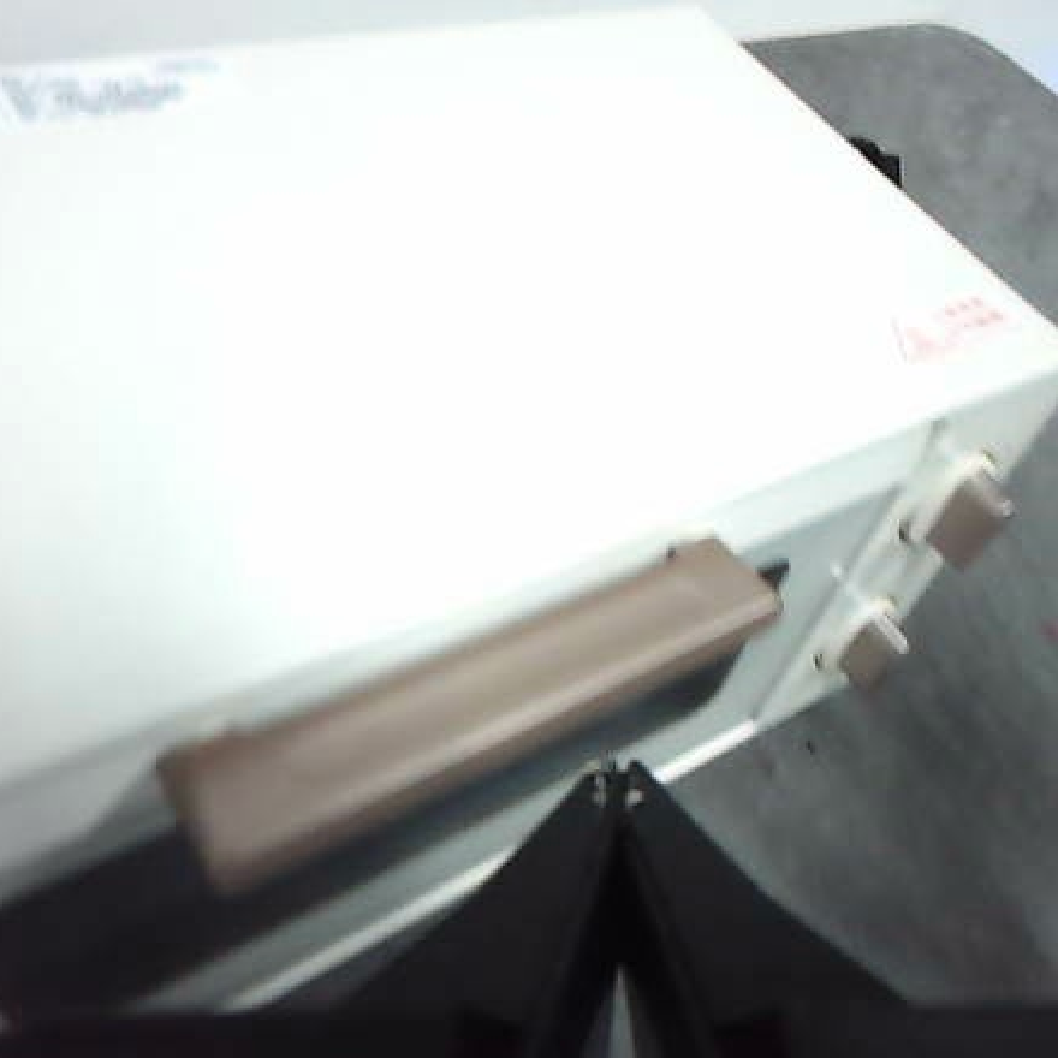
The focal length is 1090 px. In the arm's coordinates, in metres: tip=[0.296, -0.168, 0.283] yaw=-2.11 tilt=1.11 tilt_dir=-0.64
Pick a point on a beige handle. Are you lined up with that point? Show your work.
Beige handle: pixel (280, 792)
Going straight down, the gripper lands at: (539, 1049)
Offset right in the image ≈ -0.050 m
Offset up in the image ≈ 0.046 m
Image right, in the arm's axes = (cos(yaw), sin(yaw)) = (cos(-2.11), sin(-2.11)) = (-0.513, -0.858)
Image up, in the arm's axes = (-sin(yaw), cos(yaw)) = (0.858, -0.513)
Move = offset right · image right + offset up · image up = -0.050 · (-0.513, -0.858) + 0.046 · (0.858, -0.513) = (0.065, 0.019) m
Target = tip + move = (0.296, -0.168) + (0.065, 0.019) = (0.361, -0.149) m
Length of the move = √(0.065² + 0.019²) = 0.068 m
Lined up (within 0.02 m)? 0.068 ≥ 0.02, so no
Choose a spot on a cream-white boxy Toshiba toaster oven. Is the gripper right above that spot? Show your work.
Cream-white boxy Toshiba toaster oven: pixel (383, 426)
Going straight down, the gripper lands at: (539, 1049)
Offset right in the image ≈ -0.043 m
Offset up in the image ≈ 0.130 m
Image right, in the arm's axes = (cos(yaw), sin(yaw)) = (cos(-2.11), sin(-2.11)) = (-0.513, -0.858)
Image up, in the arm's axes = (-sin(yaw), cos(yaw)) = (0.858, -0.513)
Move = offset right · image right + offset up · image up = -0.043 · (-0.513, -0.858) + 0.130 · (0.858, -0.513) = (0.134, -0.030) m
Target = tip + move = (0.296, -0.168) + (0.134, -0.030) = (0.430, -0.198) m
Length of the move = √(0.134² + (-0.030)²) = 0.137 m
Lined up (within 0.02 m)? 0.137 ≥ 0.02, so no
